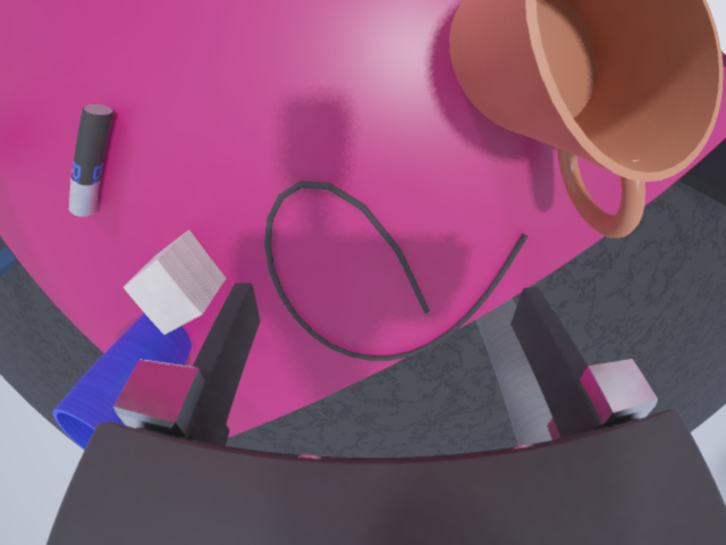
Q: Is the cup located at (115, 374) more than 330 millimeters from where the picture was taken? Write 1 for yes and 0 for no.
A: 0
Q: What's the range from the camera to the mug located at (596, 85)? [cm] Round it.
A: 12 centimeters
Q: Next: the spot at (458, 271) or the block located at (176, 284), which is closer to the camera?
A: The block located at (176, 284)
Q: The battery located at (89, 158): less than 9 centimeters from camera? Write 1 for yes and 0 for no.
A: 0
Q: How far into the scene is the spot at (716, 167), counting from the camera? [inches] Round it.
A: 23 inches
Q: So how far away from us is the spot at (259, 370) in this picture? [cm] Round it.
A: 24 centimeters
